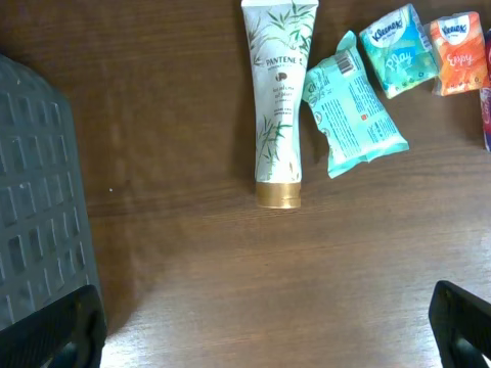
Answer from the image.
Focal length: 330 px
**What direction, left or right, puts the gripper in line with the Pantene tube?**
right

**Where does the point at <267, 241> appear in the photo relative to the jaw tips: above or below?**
above

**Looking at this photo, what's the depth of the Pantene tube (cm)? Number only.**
33

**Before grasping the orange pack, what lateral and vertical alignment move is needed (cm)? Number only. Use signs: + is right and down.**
19, -7

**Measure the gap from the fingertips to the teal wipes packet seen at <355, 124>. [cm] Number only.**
26

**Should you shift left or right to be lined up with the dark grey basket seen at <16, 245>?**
left

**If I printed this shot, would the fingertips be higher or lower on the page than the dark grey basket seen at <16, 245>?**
lower

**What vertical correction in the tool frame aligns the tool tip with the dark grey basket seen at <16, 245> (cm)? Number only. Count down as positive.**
8

